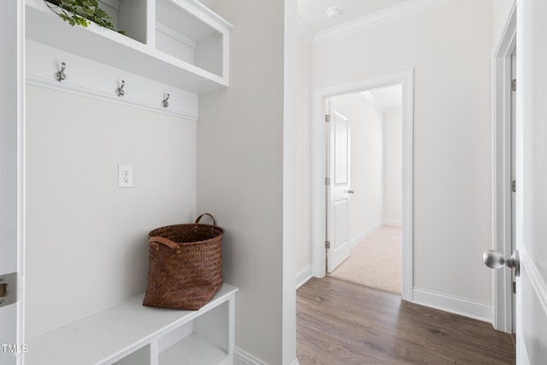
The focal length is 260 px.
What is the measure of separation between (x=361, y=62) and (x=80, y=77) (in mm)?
2262

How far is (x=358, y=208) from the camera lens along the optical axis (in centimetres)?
427

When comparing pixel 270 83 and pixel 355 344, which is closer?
pixel 270 83

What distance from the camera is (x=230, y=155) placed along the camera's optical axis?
4.85ft

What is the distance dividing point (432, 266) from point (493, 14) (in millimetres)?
1974

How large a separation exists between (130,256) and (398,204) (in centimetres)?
555

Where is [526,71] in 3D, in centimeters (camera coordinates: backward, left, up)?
(-60, -59, 26)

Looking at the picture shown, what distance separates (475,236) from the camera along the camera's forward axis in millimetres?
1986

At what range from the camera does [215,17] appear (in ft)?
4.48

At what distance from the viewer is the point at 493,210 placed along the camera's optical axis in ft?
5.94

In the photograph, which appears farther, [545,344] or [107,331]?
[107,331]

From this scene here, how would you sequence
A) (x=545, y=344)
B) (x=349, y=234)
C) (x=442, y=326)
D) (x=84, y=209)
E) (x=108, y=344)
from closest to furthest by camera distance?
1. (x=545, y=344)
2. (x=108, y=344)
3. (x=84, y=209)
4. (x=442, y=326)
5. (x=349, y=234)

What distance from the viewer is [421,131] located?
7.20 ft

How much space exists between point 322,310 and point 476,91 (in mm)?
2089

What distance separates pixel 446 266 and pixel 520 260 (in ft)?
5.54

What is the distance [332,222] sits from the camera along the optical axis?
285cm

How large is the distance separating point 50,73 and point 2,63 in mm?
727

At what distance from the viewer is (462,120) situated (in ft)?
6.64

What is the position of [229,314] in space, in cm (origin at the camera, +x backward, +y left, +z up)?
(-142, 24, -73)

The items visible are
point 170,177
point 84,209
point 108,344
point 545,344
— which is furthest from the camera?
point 170,177

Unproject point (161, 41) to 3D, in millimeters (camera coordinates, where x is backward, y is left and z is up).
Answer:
(-1434, 625, 784)

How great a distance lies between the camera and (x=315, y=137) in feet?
8.88

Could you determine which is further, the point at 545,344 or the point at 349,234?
the point at 349,234
